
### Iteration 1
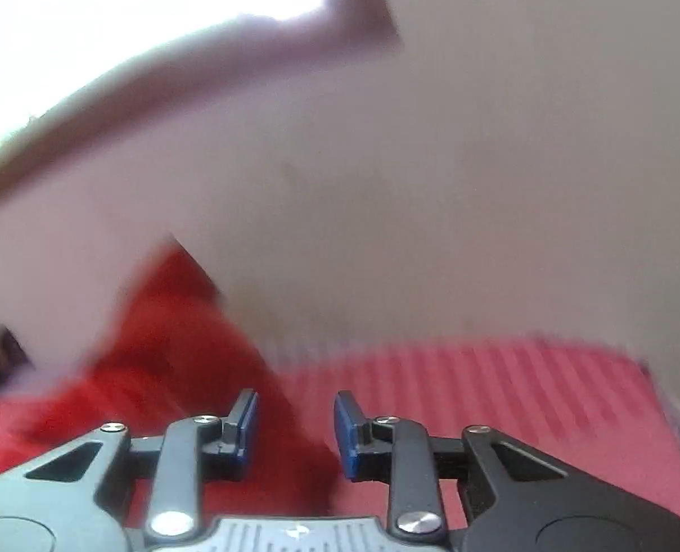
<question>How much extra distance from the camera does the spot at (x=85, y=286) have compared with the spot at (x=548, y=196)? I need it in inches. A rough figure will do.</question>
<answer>Looks like 8 inches.</answer>
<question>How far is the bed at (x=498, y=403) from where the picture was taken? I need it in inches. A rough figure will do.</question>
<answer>Maybe 14 inches.</answer>

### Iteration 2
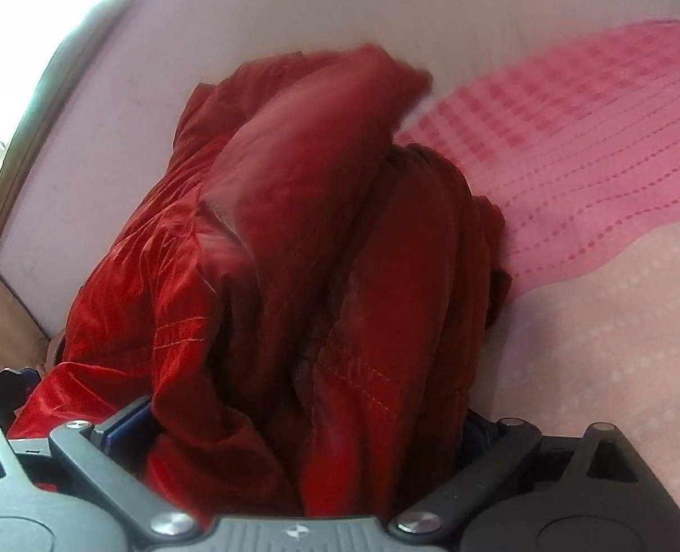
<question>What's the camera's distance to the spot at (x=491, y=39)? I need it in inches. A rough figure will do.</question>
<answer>The camera is 14 inches from the spot at (x=491, y=39).</answer>
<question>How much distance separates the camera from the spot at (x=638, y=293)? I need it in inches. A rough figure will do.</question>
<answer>6 inches from the camera.</answer>
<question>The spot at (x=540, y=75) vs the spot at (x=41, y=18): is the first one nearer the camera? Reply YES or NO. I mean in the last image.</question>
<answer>YES</answer>
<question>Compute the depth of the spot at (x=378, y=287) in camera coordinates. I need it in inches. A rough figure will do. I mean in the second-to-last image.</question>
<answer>Depth: 18 inches.</answer>
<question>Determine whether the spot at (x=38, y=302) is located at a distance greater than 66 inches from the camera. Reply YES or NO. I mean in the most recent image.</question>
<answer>NO</answer>
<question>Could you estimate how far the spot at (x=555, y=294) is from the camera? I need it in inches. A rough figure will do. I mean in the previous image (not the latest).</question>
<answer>Roughly 16 inches.</answer>
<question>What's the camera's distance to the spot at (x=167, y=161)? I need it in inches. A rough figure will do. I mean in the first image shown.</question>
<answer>It's about 18 inches away.</answer>
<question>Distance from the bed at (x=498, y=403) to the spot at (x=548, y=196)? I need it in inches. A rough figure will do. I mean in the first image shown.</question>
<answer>Close to 8 inches.</answer>
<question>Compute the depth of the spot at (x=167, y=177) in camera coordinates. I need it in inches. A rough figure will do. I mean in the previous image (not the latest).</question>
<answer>Close to 18 inches.</answer>
